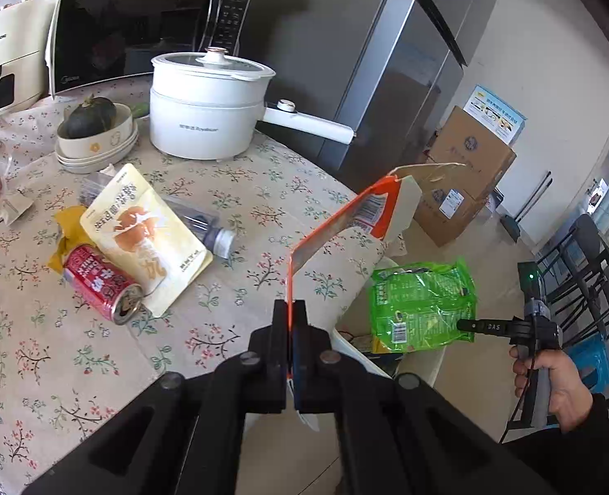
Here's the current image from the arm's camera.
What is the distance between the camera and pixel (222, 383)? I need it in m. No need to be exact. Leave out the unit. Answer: 0.06
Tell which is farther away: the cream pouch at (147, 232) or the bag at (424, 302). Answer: bag
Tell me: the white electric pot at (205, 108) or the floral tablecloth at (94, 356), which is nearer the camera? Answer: floral tablecloth
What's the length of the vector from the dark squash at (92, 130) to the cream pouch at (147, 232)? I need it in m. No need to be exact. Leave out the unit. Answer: 0.25
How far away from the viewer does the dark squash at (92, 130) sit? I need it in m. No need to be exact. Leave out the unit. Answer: 0.27
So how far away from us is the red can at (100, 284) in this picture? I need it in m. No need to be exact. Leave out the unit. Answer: 0.17
